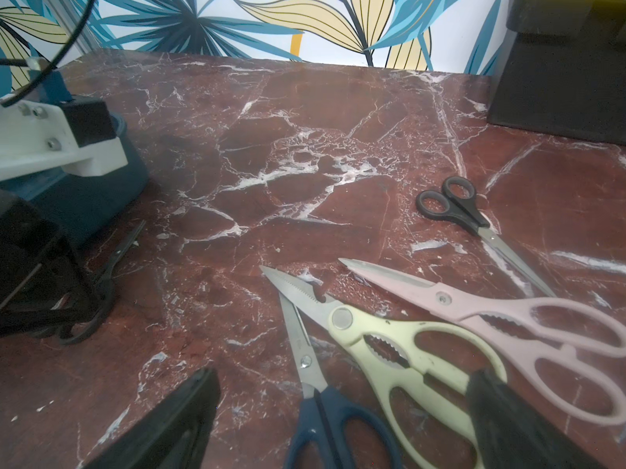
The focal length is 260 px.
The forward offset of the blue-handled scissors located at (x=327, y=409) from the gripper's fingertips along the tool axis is 1.5 inches.
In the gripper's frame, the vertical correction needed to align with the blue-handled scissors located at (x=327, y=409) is 3.2 inches down.
